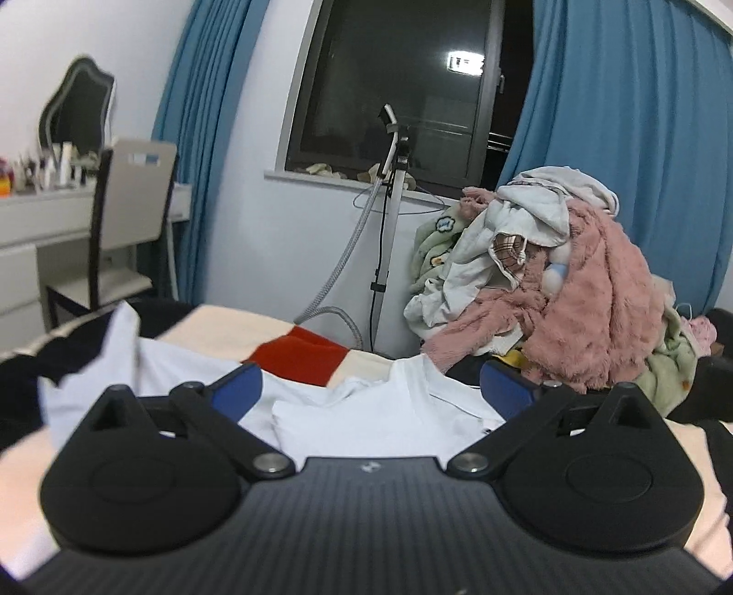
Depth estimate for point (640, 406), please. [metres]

About 0.064 metres.

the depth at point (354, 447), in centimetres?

About 26.3 centimetres.

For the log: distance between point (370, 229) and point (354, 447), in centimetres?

About 114.9 centimetres.

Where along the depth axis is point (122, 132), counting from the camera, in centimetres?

About 120.3 centimetres.

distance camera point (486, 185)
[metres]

About 1.438 metres.

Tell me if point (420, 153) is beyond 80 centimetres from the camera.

Yep.

